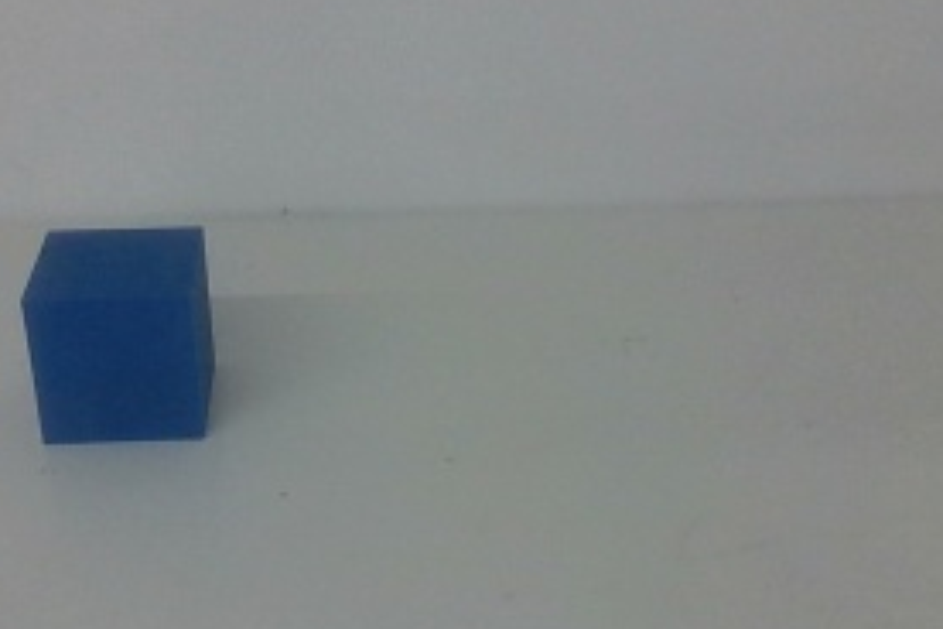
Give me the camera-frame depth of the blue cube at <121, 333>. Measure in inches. Roughly 19 inches.
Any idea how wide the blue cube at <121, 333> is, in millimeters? Approximately 55 millimeters.
